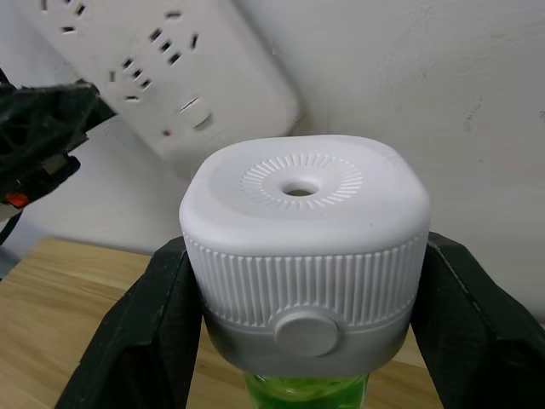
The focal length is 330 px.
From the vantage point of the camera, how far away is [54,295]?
18.00 inches

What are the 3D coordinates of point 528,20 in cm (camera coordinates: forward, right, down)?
(12.9, 10.1, -7.4)

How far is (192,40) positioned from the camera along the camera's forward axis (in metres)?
0.15

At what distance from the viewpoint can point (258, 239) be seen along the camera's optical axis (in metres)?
0.06

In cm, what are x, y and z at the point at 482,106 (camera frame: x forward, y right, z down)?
(16.0, 10.2, -4.9)

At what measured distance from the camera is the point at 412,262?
66 mm

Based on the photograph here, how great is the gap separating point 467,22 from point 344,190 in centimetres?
11.7

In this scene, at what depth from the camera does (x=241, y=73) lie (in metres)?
0.17

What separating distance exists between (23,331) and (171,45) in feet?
1.50

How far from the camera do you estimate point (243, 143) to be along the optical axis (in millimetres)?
102

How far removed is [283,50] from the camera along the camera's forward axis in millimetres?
171

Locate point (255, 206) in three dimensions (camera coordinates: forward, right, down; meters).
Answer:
(0.070, -0.004, 0.000)

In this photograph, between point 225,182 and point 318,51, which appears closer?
point 225,182

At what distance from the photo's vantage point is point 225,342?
7.6 centimetres

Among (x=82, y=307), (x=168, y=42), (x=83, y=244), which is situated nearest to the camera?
(x=168, y=42)

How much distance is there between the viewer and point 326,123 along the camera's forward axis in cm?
19.6

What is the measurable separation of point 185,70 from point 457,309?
15.3 centimetres

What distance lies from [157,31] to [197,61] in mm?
22

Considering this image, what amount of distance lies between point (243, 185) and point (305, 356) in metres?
0.04

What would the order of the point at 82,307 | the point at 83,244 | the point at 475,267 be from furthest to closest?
the point at 83,244 → the point at 82,307 → the point at 475,267

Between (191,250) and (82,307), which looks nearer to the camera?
(191,250)

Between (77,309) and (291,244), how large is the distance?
0.46 m

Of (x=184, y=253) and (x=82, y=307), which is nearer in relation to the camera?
(x=184, y=253)
